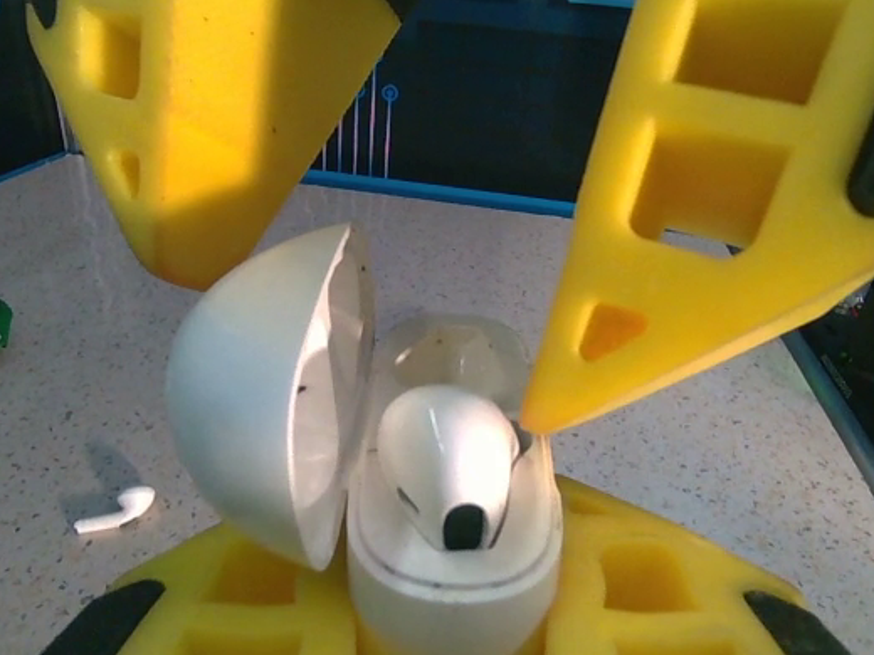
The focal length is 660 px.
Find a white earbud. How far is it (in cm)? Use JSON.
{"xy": [447, 442], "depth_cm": 6.2}
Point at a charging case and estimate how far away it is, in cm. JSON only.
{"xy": [279, 380], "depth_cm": 6.3}
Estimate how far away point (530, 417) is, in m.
0.064
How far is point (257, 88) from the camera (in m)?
0.089
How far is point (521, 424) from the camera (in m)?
0.065
